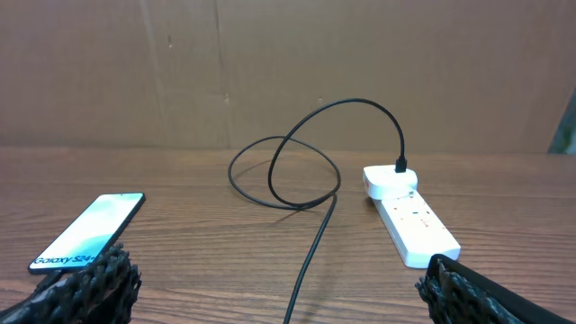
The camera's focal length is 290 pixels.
Operator: Which of the small elongated white power strip at pixel 423,238 and the phone at pixel 93,232 is closer to the fingertips?
Robot: The small elongated white power strip, it's closer.
